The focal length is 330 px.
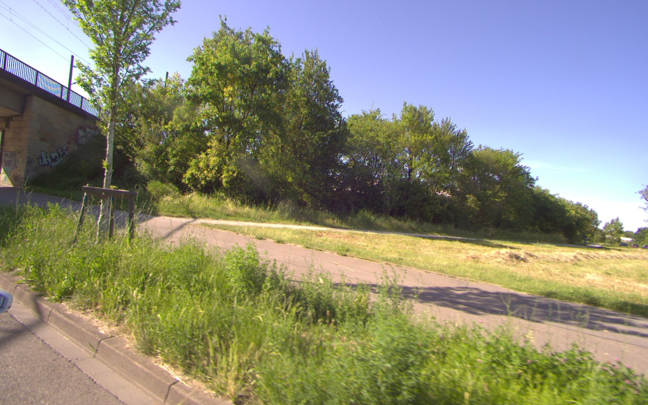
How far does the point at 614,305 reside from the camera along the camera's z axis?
6.22 meters

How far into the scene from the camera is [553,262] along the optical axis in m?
13.9

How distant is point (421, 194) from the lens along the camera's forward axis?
27.6 metres

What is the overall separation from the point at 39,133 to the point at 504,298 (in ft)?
86.5

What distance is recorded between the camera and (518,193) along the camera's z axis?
1496 inches

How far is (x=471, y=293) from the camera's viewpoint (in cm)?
634

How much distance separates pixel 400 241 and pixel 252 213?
736 centimetres

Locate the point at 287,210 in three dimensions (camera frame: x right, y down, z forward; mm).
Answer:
(-2125, -66, 18333)

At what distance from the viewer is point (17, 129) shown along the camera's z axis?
20.7 metres

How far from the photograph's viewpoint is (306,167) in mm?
22840

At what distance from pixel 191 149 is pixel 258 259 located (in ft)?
47.8

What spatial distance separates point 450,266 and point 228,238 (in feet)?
20.6

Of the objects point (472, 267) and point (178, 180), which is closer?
point (472, 267)

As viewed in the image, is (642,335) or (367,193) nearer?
(642,335)

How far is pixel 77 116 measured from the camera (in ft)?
80.6

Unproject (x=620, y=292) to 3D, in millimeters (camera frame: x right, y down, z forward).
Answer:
(6634, 1761, 7492)

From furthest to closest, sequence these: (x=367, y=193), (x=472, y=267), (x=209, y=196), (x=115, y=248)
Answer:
(x=367, y=193) > (x=209, y=196) > (x=472, y=267) > (x=115, y=248)

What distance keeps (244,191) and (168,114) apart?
876 cm

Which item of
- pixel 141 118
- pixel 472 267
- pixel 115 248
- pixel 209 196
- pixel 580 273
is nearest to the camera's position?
pixel 115 248

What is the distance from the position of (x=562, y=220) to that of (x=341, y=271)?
51.0 metres

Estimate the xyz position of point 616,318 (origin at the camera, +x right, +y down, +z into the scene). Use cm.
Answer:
(501, 177, 573)

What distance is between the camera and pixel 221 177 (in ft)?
64.2

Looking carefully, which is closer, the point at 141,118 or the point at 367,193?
the point at 141,118
